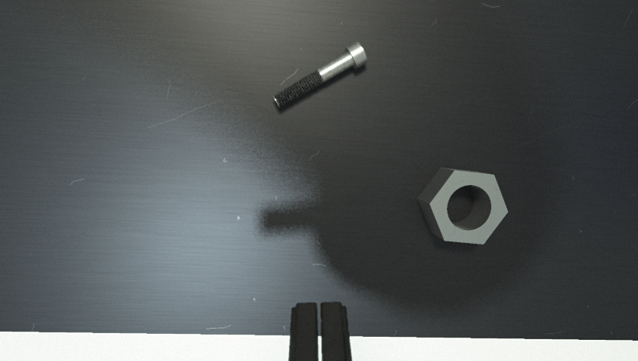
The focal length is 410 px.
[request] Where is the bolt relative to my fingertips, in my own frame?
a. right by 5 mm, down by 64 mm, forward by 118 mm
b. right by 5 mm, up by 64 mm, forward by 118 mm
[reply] b.
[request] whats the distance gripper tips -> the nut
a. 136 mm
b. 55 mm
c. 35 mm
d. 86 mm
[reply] a.
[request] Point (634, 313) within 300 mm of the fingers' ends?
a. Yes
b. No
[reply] a.
